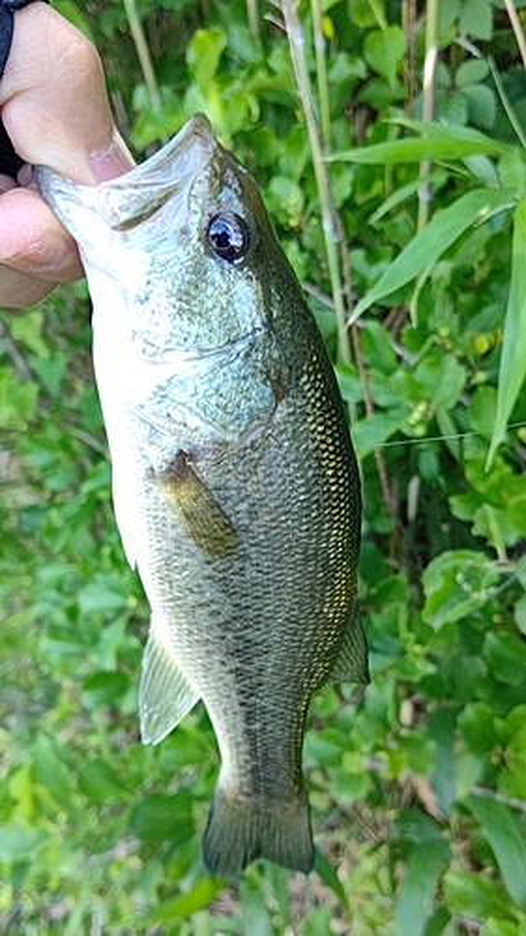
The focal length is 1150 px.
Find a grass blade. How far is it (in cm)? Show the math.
Location: (435, 242)
Edges: (352, 317), (502, 190)
Span in pixels = √((502 - 352)² + (317 - 190)²) = 197 px
True span ≈ 8.9 cm
Depth = focal length × true span / span in pixels = 1150 × 8.9 / 197 = 52.0 cm
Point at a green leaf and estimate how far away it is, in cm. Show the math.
Location: (425, 145)
Edges: (328, 158), (506, 143)
Span in pixels = √((506 - 328)² + (158 - 143)²) = 179 px
True span ≈ 7.9 cm
Depth = focal length × true span / span in pixels = 1150 × 7.9 / 179 = 50.8 cm
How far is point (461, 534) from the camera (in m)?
0.772
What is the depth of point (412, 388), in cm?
60.1
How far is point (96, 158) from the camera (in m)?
0.530
